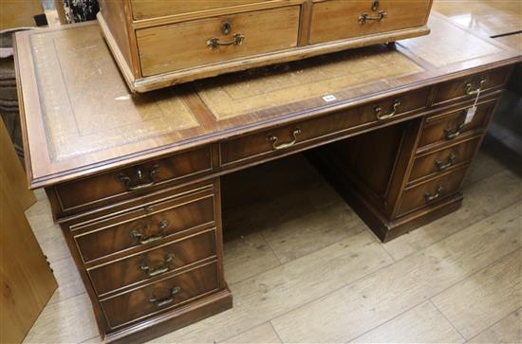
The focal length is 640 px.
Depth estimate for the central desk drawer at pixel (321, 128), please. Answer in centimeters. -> 180.1 centimeters.
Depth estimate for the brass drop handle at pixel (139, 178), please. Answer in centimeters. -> 161.8 centimeters.
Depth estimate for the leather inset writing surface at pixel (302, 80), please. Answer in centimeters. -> 182.5 centimeters.
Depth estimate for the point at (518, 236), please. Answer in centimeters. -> 243.8 centimeters.
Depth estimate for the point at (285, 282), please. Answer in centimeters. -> 222.7 centimeters.
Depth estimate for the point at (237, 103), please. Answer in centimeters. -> 171.9 centimeters.
